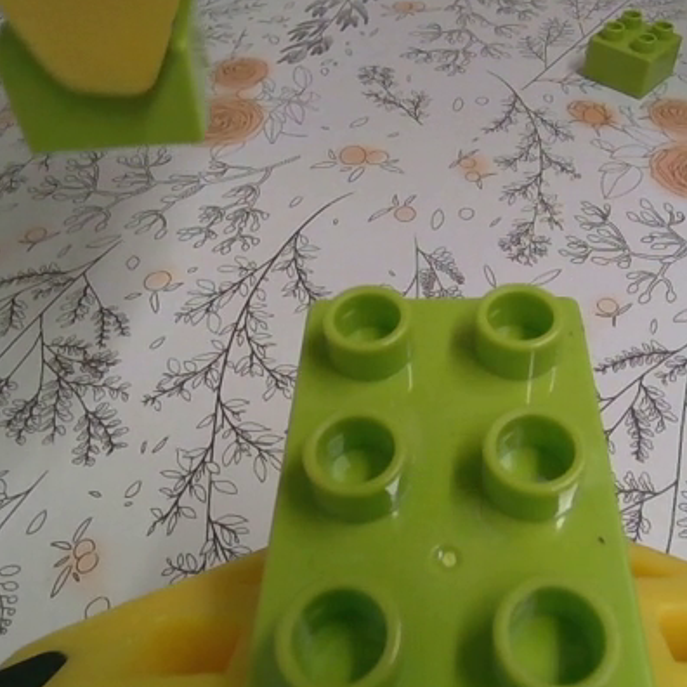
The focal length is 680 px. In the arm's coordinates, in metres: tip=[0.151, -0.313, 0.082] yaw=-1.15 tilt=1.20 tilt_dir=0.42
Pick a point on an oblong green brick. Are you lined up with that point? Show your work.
Oblong green brick: pixel (446, 514)
Where the gripper would land, going straight down: (445, 572)
Gap right in the image ≈ 0.001 m
Gap up in the image ≈ -0.010 m (as if seen from straight overhead; perspective puts the point's pixel above the landing spot)
Image right, in the arm's axes = (cos(yaw), sin(yaw)) = (cos(-1.15), sin(-1.15)) = (0.408, -0.913)
Image up, in the arm's axes = (-sin(yaw), cos(yaw)) = (0.913, 0.408)
Move = gap right × image right + gap up × image up = 0.001 × (0.408, -0.913) + (-0.010) × (0.913, 0.408) = (-0.009, -0.005) m
Goal = tip + move = (0.151, -0.313) + (-0.009, -0.005) = (0.142, -0.318) m
Distance to move = √((-0.009)² + (-0.005)²) = 0.010 m
Lined up (within 0.02 m)? 0.010 < 0.02, so yes
